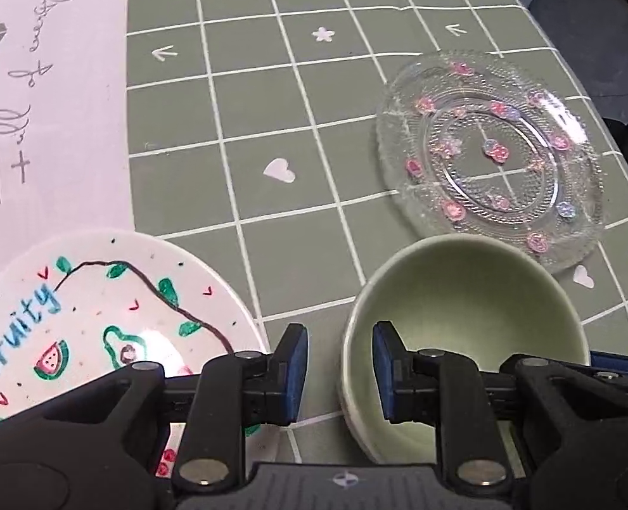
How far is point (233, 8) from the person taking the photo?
27.9 centimetres

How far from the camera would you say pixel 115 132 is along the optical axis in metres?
0.233

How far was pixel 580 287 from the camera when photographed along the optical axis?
234 mm

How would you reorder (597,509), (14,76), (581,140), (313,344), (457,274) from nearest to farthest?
1. (597,509)
2. (457,274)
3. (313,344)
4. (14,76)
5. (581,140)

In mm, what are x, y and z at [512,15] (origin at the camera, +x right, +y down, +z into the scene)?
(157, -189, 316)

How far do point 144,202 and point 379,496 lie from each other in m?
0.195

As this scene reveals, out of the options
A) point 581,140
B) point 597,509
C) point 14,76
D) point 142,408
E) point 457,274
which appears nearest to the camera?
point 597,509

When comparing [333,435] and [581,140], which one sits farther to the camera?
[581,140]

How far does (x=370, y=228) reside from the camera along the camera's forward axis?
23.2 cm

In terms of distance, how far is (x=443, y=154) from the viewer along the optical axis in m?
0.253

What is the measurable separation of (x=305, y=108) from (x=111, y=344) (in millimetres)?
160

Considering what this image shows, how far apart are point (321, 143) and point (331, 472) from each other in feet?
0.673

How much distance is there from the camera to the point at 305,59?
0.880 feet

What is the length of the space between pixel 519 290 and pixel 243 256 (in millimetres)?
123

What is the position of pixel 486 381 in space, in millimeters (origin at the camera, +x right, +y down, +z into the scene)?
(37, 28, 97)

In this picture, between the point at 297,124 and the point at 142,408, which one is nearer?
the point at 142,408

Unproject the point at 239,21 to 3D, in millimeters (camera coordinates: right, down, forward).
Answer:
(-50, -148, 274)

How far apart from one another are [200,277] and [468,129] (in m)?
0.177

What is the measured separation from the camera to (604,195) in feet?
0.856

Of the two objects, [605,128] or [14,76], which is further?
[605,128]

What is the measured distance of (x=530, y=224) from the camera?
0.245m

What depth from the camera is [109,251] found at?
19.9cm

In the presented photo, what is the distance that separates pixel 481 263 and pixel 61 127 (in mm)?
225
